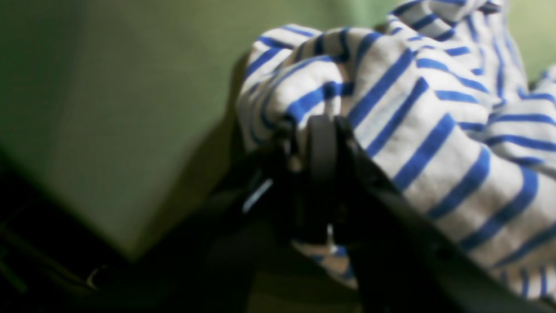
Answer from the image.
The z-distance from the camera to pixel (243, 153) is 18.5cm.
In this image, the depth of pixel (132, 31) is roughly 19.1cm.
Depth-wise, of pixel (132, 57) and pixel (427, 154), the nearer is pixel (427, 154).
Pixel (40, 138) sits 16.3cm from the camera.
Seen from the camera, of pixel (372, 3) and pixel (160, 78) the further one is pixel (372, 3).
